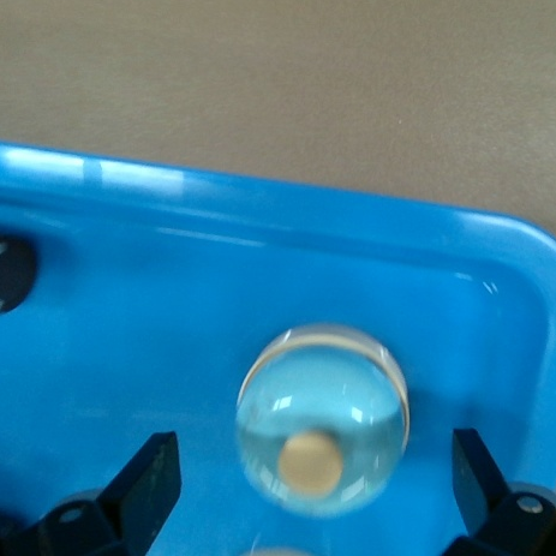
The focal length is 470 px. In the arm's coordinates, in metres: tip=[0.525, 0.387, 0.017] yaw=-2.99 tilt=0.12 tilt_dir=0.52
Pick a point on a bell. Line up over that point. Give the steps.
Bell: at (324, 418)
Going straight down, the gripper lands at: (315, 438)
Gap right in the image ~ 0.005 m
Gap up in the image ~ 0.015 m
Image right, in the arm's axes = (cos(yaw), sin(yaw)) = (cos(-2.99), sin(-2.99)) = (-0.989, -0.151)
Image up, in the arm's axes = (-sin(yaw), cos(yaw)) = (0.151, -0.989)
Move = gap right * image right + gap up * image up = 0.005 * (-0.989, -0.151) + 0.015 * (0.151, -0.989) = (-0.003, -0.016) m
Goal = tip + move = (0.525, 0.387) + (-0.003, -0.016) = (0.522, 0.371) m
Distance to move = sqrt((-0.003)**2 + (-0.016)**2) = 0.016 m
Lined up before the move (within 0.02 m)? 0.016 < 0.02, so yes
